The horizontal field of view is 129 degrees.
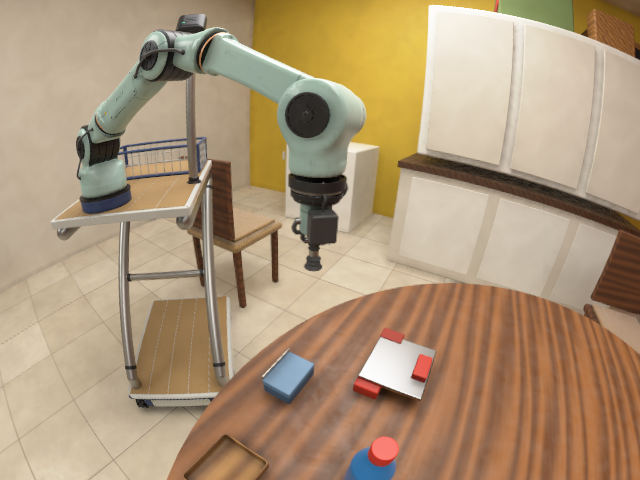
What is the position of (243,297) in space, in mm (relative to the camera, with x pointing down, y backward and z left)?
(367, -1747, 488)

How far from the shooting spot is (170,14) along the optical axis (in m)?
2.176

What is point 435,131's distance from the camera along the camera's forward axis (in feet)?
6.182

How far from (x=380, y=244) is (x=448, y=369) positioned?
2241 mm

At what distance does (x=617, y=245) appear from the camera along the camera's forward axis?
923 millimetres

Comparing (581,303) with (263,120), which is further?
(263,120)

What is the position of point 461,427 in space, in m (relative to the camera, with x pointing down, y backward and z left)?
(0.348, -0.402, -0.262)

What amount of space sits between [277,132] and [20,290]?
144.15 inches

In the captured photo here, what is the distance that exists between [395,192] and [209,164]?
252.8cm

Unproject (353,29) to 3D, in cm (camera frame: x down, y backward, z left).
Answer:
(-249.4, -271.9, -39.7)

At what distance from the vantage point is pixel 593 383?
0.417m

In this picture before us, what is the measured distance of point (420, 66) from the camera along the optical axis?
2566 mm

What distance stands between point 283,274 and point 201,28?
179.4 cm

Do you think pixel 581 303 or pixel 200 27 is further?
pixel 581 303

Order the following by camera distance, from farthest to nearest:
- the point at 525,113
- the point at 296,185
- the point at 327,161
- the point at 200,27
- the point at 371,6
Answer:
the point at 371,6 → the point at 525,113 → the point at 200,27 → the point at 296,185 → the point at 327,161

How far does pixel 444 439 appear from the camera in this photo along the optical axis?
0.384 m

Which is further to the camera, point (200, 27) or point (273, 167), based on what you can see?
point (273, 167)

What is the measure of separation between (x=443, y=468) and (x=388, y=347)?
0.277m

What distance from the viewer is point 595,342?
0.540 metres

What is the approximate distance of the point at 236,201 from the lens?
3.668m

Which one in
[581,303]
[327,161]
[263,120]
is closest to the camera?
[327,161]

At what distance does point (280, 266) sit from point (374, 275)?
76.0 centimetres

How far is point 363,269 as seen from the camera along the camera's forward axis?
2.310 m
